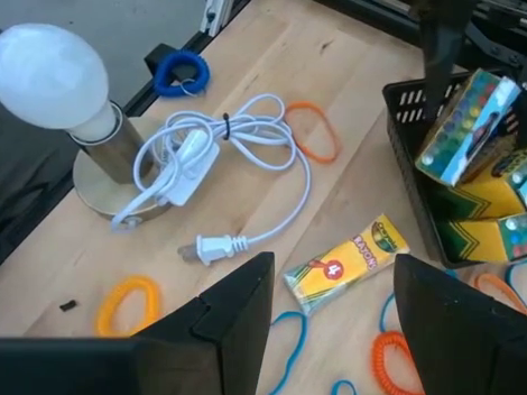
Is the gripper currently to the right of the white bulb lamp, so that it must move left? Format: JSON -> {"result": true}
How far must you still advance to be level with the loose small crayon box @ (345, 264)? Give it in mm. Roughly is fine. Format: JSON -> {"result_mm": 148}
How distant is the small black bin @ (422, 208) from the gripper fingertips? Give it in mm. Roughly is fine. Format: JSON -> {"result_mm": 177}
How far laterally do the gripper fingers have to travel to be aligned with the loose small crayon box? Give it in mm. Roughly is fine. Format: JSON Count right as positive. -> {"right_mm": 19}
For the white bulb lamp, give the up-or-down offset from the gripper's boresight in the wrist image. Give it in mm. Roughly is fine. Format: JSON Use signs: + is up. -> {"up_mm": 54}
